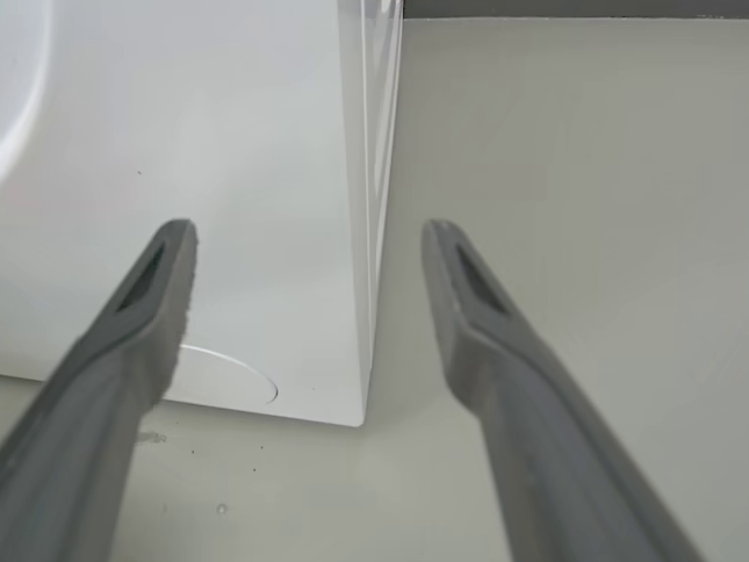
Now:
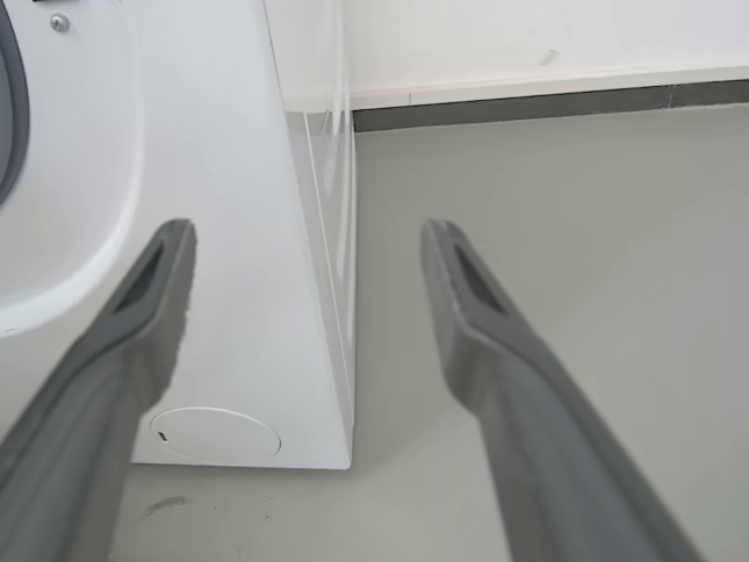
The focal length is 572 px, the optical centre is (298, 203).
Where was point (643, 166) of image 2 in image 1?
out of view
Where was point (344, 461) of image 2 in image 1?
[354, 417]
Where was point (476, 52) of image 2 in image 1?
out of view
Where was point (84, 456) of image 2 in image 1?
on the gripper
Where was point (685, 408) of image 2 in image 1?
out of view
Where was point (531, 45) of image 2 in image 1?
out of view
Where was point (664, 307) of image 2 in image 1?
out of view
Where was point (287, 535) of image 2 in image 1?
[276, 497]
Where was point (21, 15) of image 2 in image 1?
out of view
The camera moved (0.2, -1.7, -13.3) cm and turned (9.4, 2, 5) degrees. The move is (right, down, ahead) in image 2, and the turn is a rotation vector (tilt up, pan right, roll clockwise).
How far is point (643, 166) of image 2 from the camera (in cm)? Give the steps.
In image 1: out of view, so can't triangulate
Depth by eye: about 80.3 cm
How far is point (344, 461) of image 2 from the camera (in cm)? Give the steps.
In image 1: (354, 417)
Lens distortion: small
Corrected for the turn = (354, 417) rotated by (-9.4, -2, -5) degrees = (362, 525)
Parallax in y = 525 - 461 = 64 px
Pixels from centre = 525 - 203 = 322 px
Depth = (focal length * move down - pixels from centre * move ahead) / parallax = (572 * (-1.7) - 322 * (-13.3)) / 64 = (-972.4 - (-4282.6)) / 64 = 3310.2 / 64 = 51.7 cm
